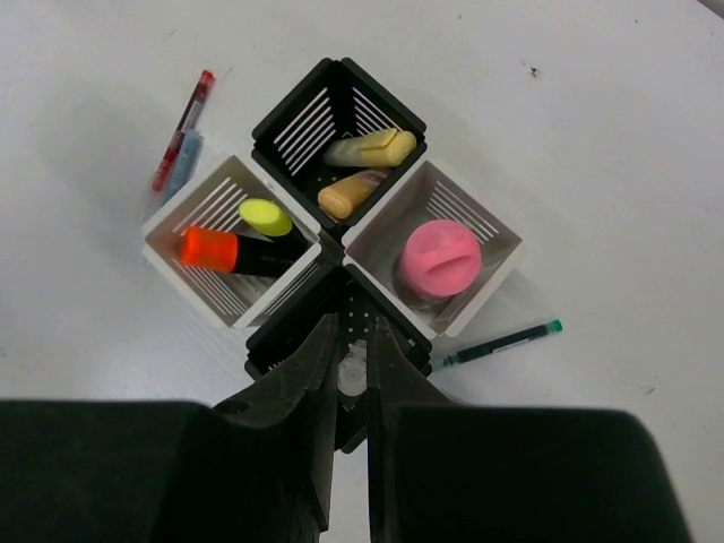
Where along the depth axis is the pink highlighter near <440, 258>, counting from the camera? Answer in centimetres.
22.7 cm

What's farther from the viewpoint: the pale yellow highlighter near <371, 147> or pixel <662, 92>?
pixel <662, 92>

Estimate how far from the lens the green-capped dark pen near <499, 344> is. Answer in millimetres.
349 mm

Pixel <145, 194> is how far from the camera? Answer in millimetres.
371 mm

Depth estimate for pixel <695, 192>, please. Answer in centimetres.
36.6 cm

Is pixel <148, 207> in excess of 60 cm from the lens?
nope

